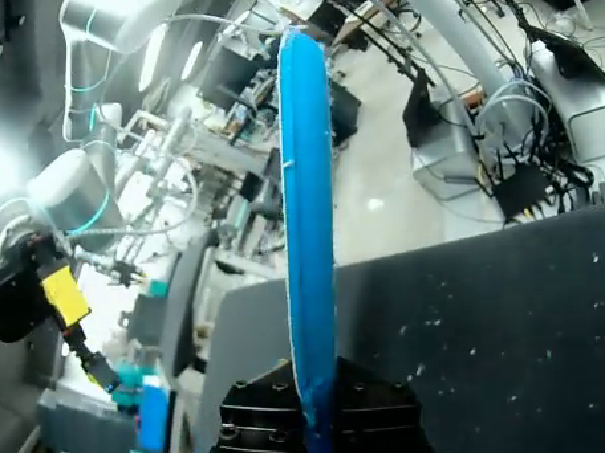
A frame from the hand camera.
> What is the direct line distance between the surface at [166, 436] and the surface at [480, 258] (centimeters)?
approximately 143.9cm
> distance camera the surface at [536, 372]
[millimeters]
approximately 100mm
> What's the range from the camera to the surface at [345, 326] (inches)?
approximately 10.1in
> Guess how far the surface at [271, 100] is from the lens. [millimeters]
approximately 2138mm
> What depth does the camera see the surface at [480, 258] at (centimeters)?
approximately 16.9cm
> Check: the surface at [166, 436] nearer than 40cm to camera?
no
